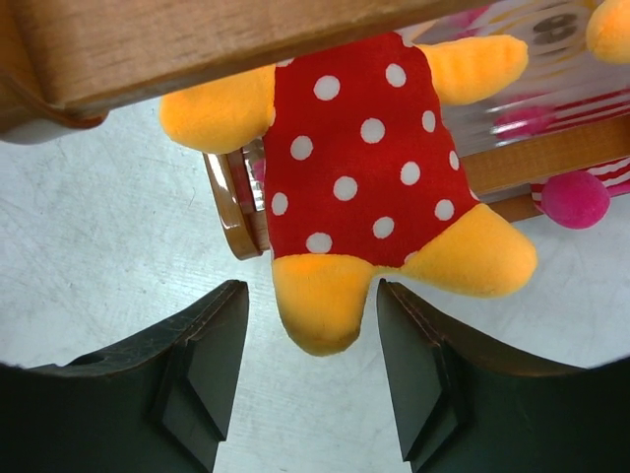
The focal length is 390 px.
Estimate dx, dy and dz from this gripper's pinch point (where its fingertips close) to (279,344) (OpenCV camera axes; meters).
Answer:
(-0.029, 0.083, 0.211)

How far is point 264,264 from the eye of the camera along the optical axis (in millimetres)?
354

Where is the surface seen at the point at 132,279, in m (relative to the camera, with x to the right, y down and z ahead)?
(-0.168, 0.041, 0.358)

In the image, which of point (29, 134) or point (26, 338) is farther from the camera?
point (26, 338)

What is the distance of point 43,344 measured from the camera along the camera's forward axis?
0.36 metres

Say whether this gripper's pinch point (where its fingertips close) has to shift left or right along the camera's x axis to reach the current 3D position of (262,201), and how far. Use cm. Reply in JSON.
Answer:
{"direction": "left", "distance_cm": 2.1}

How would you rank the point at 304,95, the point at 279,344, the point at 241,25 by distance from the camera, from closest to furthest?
the point at 241,25, the point at 304,95, the point at 279,344

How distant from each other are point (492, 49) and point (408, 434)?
13.3 centimetres

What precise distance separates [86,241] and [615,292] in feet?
1.60

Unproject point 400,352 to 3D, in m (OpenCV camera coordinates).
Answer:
(0.025, 0.033, 0.109)

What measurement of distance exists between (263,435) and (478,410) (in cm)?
35.8

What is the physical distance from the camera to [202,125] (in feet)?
0.39

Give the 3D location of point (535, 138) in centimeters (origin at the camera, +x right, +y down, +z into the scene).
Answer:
(10.8, -4.7, 18.6)

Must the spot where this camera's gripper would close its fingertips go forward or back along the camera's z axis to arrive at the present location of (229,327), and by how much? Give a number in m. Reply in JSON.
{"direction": "back", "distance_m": 0.024}

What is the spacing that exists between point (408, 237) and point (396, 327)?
3.3 centimetres

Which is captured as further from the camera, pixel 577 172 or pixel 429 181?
pixel 577 172

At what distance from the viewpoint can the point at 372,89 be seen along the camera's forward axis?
122mm

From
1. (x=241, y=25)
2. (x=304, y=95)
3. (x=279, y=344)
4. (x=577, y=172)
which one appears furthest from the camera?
(x=279, y=344)

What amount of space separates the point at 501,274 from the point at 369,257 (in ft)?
0.15

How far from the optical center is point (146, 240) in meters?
0.35

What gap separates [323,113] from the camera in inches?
4.79

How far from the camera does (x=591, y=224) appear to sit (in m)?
0.25

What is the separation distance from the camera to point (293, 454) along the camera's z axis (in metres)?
0.37

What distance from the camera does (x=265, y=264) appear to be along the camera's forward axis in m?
0.35

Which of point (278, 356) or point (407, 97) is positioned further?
point (278, 356)

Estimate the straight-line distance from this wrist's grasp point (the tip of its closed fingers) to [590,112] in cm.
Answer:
16.6

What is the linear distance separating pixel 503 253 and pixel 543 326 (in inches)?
11.01
